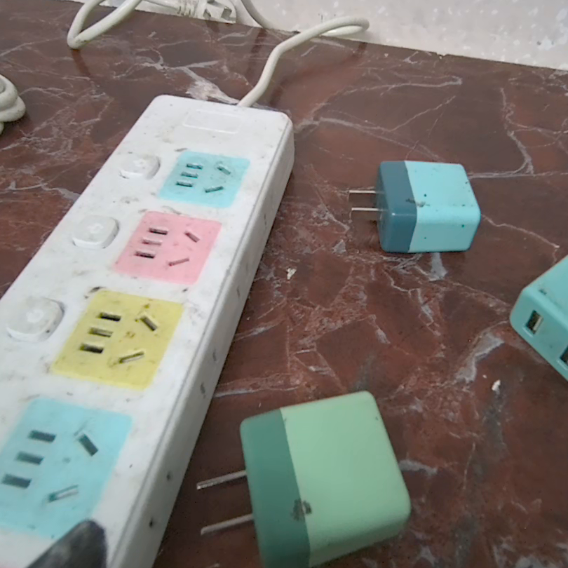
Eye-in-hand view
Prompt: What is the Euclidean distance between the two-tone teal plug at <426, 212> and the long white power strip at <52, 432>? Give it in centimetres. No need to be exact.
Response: 16

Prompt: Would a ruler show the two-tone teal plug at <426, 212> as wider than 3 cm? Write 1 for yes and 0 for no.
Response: 1

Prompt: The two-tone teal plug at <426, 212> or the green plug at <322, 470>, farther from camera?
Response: two-tone teal plug

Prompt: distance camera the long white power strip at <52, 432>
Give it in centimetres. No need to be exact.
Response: 14

